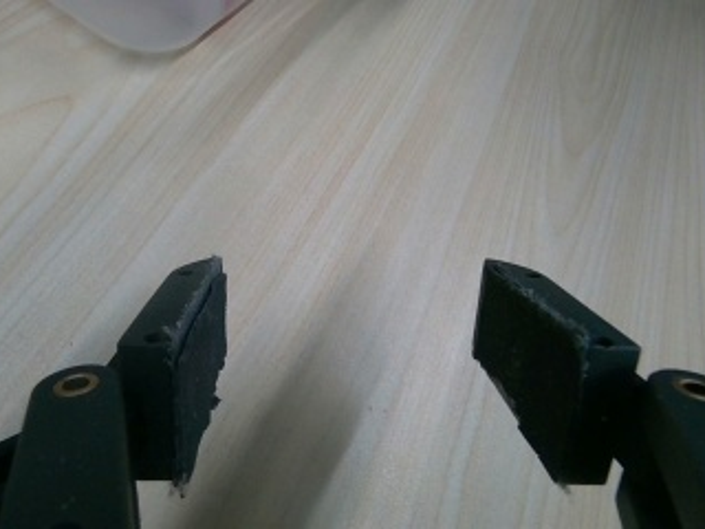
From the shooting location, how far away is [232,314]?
0.131m

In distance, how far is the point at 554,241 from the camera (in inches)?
7.12

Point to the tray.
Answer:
(146, 18)

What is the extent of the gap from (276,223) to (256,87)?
0.183ft

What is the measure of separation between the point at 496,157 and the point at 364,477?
12.9 centimetres

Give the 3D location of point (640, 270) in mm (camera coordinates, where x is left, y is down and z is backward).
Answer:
(-109, 2, -191)

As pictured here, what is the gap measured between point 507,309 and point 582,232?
115 millimetres

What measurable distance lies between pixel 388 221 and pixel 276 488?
0.089 meters

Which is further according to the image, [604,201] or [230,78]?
[604,201]

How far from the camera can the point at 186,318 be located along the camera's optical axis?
0.241 ft

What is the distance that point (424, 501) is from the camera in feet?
0.418

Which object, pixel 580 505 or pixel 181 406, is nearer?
pixel 181 406

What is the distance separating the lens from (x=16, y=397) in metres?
0.105

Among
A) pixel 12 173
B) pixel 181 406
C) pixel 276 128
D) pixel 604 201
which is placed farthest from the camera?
pixel 604 201

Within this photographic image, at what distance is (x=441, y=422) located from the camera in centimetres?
13.9

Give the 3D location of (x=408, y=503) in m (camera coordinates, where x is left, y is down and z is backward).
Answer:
(-0.014, 0.062, -0.126)

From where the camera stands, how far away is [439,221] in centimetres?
16.9

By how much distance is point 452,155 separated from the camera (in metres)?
0.185
